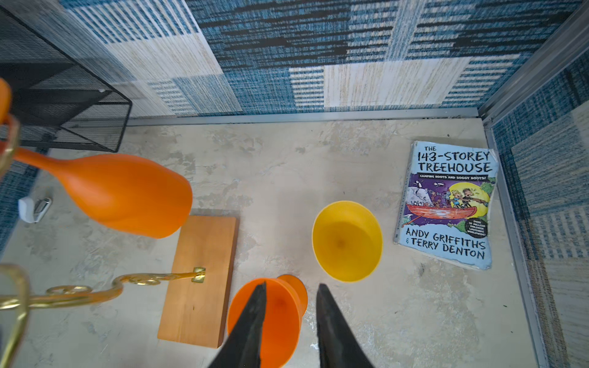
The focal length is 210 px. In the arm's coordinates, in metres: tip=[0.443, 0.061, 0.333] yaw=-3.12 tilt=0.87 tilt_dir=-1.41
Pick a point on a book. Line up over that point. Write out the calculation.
Book: at (442, 226)
Going straight down, the gripper lands at: (319, 281)
Gap right in the picture ≈ 0.212 m
Gap up in the picture ≈ 0.083 m
Picture right, in the arm's axes = (cos(yaw), sin(yaw)) = (cos(-3.12), sin(-3.12)) = (-1.000, -0.022)
Picture up, in the arm's axes = (-sin(yaw), cos(yaw)) = (0.022, -1.000)
Move = gap right · picture right + gap up · picture up = 0.212 · (-1.000, -0.022) + 0.083 · (0.022, -1.000) = (-0.210, -0.088) m
Goal = tip + move = (0.443, 0.061) + (-0.210, -0.088) = (0.233, -0.027) m
Distance to move = √((-0.210)² + (-0.088)²) = 0.228 m
Lined up already (within 0.02 m)? 0.228 ≥ 0.02, so no
